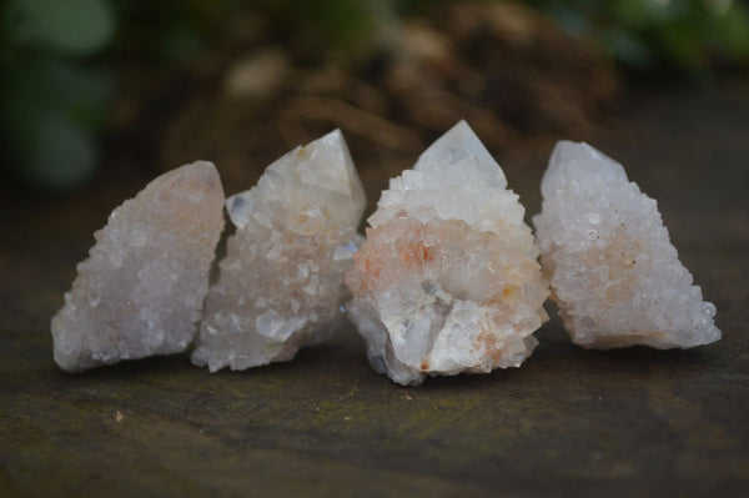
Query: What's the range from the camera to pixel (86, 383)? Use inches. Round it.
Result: About 10 in.
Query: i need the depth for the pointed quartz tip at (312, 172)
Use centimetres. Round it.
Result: About 25 cm.
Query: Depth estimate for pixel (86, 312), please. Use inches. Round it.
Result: About 10 in.
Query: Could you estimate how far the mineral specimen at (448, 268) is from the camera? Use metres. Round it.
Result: About 0.24 m.
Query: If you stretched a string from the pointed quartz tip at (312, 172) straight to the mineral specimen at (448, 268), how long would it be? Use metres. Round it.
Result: About 0.03 m.
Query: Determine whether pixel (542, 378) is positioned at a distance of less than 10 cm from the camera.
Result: No.
